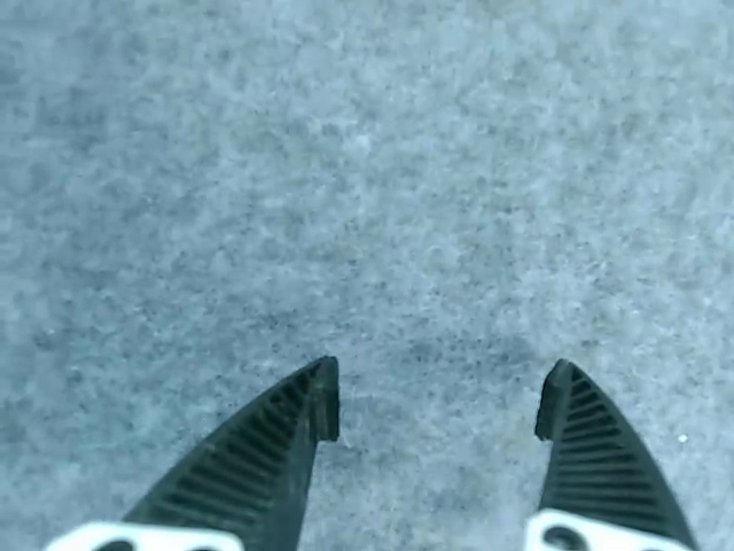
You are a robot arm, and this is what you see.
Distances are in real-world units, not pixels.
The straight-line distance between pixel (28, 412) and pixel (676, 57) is 18.4 centimeters.
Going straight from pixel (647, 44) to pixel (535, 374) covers 9.1 centimeters.
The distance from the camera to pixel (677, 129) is 13.5 centimeters.
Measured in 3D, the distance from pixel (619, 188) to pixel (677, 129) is 2.2 centimeters.
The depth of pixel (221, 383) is 12.5 centimeters.
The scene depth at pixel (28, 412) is 12.2 centimeters.
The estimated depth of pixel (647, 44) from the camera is 13.5 centimeters.
